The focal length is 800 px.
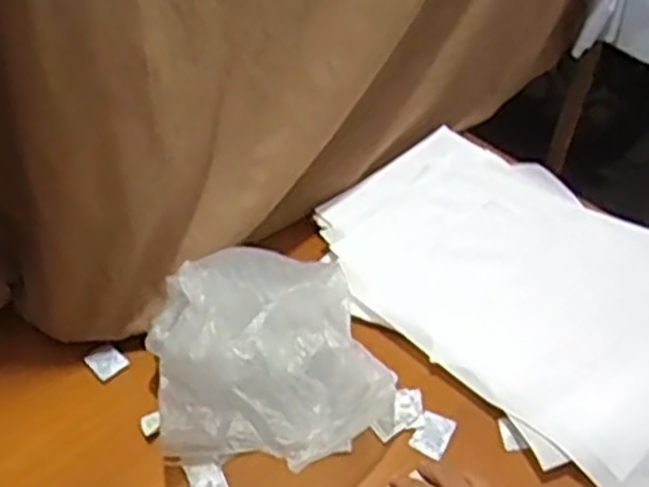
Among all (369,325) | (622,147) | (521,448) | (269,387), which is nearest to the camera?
(269,387)

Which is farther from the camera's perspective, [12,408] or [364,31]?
[364,31]

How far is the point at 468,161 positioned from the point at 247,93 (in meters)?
0.301

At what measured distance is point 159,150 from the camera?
63.8 cm

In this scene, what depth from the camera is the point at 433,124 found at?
924mm

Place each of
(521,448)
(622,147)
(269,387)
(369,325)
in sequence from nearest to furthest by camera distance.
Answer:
(269,387) → (521,448) → (369,325) → (622,147)

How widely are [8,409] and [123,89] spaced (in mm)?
308

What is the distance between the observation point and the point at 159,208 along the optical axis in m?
0.673

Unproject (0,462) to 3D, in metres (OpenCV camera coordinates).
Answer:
(-0.266, 0.180, 0.659)

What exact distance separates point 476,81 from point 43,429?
60.6cm

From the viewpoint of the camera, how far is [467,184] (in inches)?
34.83

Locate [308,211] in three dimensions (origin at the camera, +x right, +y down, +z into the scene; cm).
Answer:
(-1.7, -3.3, 82.8)

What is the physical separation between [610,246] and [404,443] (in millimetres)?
320

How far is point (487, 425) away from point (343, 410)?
148mm

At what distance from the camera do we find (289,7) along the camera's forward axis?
70.4 cm

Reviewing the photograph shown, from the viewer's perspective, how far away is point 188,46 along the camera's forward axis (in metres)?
0.631

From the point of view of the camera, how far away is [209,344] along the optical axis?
2.006 feet

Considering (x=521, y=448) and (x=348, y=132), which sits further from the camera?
(x=348, y=132)

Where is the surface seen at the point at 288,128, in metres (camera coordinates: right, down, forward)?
(-0.034, -0.108, 0.757)

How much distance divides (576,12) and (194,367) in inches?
30.06

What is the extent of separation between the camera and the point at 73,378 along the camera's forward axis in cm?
72.0

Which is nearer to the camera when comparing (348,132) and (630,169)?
(348,132)

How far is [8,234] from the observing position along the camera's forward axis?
2.323 feet
